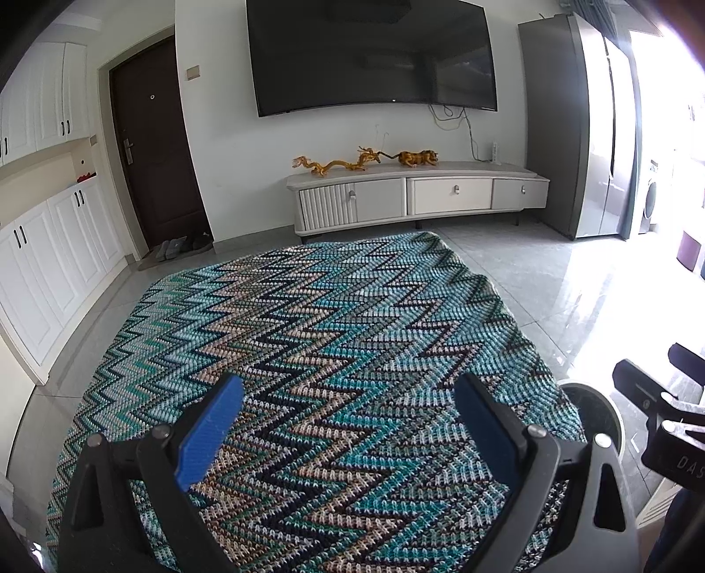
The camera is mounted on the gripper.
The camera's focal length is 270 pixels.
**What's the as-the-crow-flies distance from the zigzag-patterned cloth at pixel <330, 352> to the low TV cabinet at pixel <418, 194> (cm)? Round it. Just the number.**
138

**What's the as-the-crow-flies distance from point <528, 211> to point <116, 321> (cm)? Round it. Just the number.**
304

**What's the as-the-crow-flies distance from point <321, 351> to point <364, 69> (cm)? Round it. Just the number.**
162

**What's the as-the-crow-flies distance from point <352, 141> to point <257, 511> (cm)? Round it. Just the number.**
169

